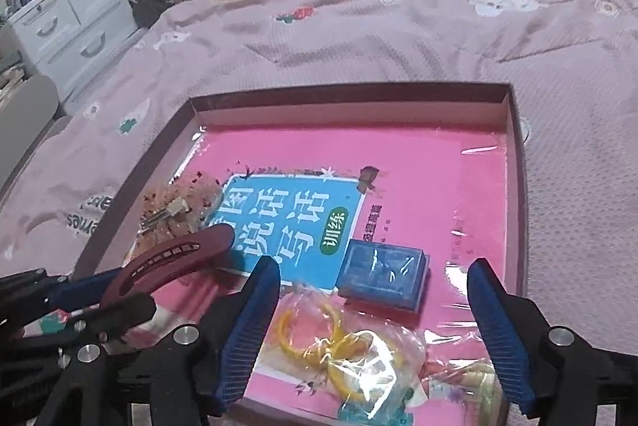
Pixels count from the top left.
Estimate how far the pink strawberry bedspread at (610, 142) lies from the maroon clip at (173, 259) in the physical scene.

Roughly 29.5 centimeters.

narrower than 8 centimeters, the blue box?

Yes.

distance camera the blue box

Roughly 17.2 centimeters.

